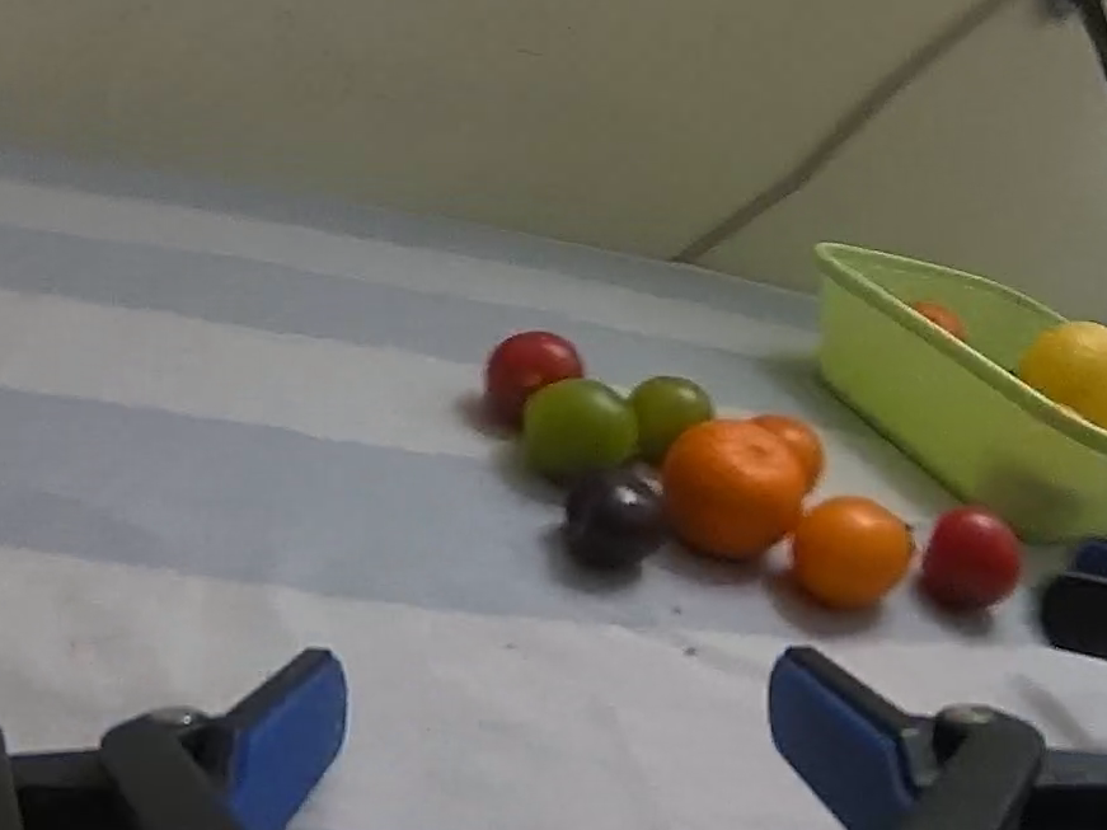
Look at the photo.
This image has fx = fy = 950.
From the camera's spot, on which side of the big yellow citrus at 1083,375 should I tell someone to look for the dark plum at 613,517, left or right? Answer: Left
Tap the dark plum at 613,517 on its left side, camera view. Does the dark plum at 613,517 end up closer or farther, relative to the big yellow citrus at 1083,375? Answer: Closer
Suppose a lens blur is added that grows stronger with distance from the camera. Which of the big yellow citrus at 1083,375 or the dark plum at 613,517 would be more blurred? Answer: The big yellow citrus
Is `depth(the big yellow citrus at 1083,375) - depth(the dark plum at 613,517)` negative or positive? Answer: Positive
